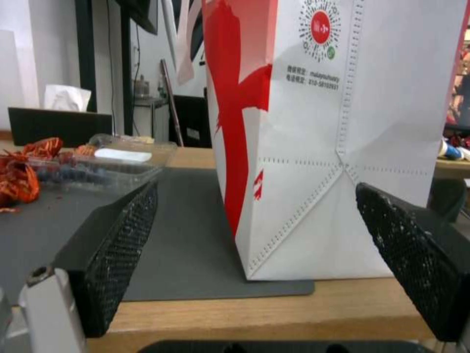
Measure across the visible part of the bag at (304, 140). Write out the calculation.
Actual span ≈ 24.9 cm
Endpoints: (212, 140), (440, 140)
Apparent span = 440 - 212 = 228 px
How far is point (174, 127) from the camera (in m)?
2.594
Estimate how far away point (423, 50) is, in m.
0.217
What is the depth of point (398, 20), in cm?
21.1
